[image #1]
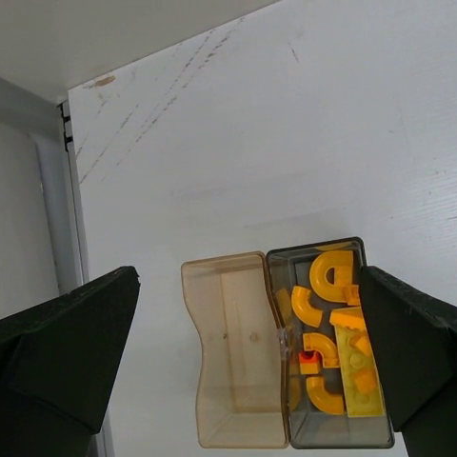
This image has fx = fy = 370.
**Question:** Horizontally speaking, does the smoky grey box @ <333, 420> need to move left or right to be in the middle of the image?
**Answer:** left

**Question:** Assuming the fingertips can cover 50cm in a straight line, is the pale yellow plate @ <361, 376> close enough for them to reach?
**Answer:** yep

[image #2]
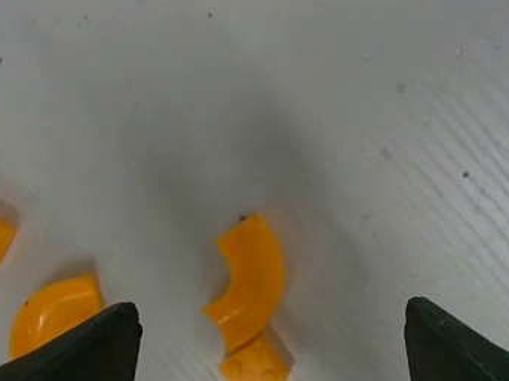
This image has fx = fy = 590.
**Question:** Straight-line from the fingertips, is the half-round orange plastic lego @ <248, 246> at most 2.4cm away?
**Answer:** nope

